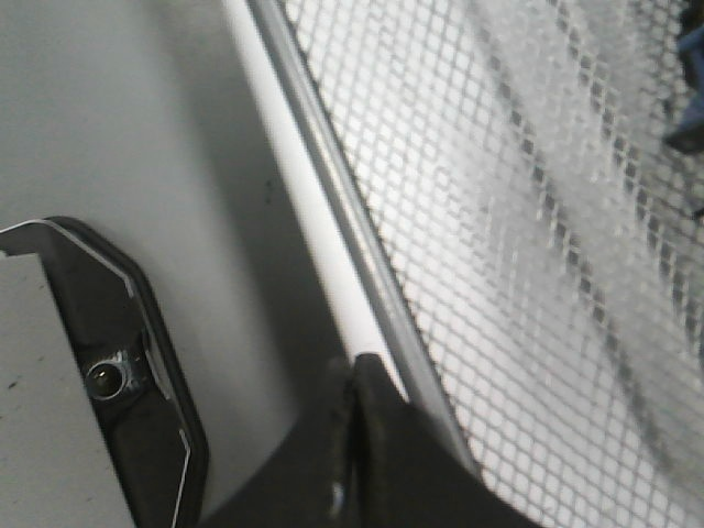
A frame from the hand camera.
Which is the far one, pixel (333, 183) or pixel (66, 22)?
Pixel (66, 22)
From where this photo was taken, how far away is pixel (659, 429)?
208 mm
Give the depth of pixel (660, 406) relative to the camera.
210 mm
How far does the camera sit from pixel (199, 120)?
979 mm
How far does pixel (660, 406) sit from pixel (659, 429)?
9 mm
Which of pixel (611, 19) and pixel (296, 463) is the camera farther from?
Pixel (611, 19)
